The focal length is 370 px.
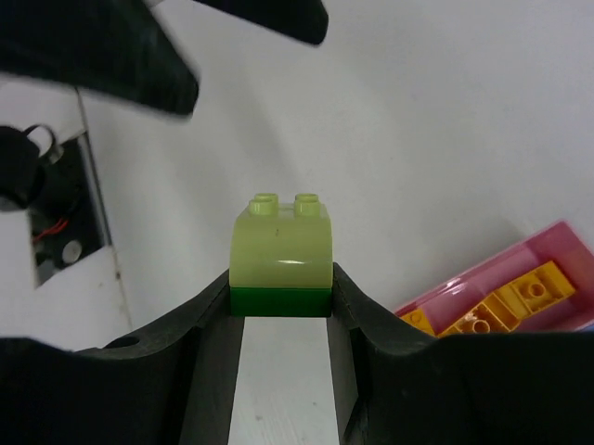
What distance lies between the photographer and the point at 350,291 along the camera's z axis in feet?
0.358

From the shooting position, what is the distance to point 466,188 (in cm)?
38.3

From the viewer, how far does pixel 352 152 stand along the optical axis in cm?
43.0

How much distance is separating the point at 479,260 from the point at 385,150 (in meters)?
0.156

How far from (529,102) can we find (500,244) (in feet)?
0.536

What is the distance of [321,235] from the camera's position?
11.8cm

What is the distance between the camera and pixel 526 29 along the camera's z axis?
1.373ft

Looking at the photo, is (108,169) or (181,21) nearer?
(108,169)

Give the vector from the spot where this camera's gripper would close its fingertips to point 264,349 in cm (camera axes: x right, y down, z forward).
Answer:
(-3.2, 11.3, 24.0)

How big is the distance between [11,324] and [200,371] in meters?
0.557

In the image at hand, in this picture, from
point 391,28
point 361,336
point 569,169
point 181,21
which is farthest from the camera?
point 181,21

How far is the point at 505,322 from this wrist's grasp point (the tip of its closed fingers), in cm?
24.3

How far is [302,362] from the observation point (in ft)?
1.229

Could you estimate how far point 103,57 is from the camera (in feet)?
0.286

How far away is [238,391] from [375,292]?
178 mm

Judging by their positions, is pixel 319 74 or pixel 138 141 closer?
pixel 319 74

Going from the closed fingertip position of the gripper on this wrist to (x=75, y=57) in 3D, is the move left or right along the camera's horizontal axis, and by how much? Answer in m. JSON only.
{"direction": "left", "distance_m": 0.050}

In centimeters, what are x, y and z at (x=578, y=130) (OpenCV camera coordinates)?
(28.6, -9.7, 37.0)

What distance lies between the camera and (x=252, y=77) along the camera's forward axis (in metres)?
0.504

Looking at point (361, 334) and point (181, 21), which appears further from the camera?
point (181, 21)

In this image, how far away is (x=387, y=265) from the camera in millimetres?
381

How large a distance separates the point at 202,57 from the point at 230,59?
0.050 metres

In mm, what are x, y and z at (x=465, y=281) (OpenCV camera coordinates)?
(161, 54, 353)

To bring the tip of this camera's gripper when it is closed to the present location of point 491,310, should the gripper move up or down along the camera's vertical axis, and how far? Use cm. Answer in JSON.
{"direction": "down", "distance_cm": 5.2}

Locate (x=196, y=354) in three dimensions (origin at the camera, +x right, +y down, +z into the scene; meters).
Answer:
(-0.021, 0.027, 0.075)

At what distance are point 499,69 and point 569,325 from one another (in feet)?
0.938

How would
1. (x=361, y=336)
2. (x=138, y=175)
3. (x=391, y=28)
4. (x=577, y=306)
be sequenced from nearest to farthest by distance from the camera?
(x=361, y=336) < (x=577, y=306) < (x=391, y=28) < (x=138, y=175)
